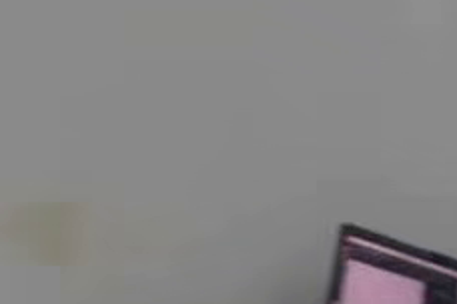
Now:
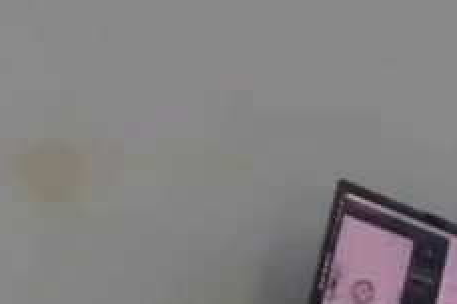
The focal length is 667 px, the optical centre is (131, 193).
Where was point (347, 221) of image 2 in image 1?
[353, 265]
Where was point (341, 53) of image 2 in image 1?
[337, 92]
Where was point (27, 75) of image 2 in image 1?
[16, 130]
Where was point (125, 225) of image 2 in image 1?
[123, 278]
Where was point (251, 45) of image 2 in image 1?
[244, 89]
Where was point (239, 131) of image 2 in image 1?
[236, 176]
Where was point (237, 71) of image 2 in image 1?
[231, 115]
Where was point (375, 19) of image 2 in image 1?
[370, 56]
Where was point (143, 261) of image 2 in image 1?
out of view
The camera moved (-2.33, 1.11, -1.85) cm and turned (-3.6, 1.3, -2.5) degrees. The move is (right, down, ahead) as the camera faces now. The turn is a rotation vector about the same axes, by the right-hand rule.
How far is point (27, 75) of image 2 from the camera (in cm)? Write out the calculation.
In image 1: (16, 130)
Lens distortion: small
Without the rotation = (16, 130) rotated by (3.6, -1.3, 2.5) degrees = (3, 82)
Disparity in x = 3 - 27 = -24 px
Pixels from centre = 3 - 131 = -128 px
Depth = (focal length * move right - pixels from centre * move ahead) / disparity = (667 * (-2.33) - (-128) * (-1.85)) / (-24) = (-1554.11 - 236.8) / (-24) = -1790.91 / (-24) = 74.6 cm
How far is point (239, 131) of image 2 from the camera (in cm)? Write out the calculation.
In image 1: (236, 176)
Lens distortion: small
Without the rotation = (236, 176) rotated by (3.6, -1.3, 2.5) degrees = (222, 138)
Disparity in x = 222 - 239 = -17 px
Pixels from centre = 222 - 131 = 91 px
Depth = (focal length * move right - pixels from centre * move ahead) / disparity = (667 * (-2.33) - 91 * (-1.85)) / (-17) = (-1554.11 - (-168.35)) / (-17) = -1385.76 / (-17) = 81.5 cm
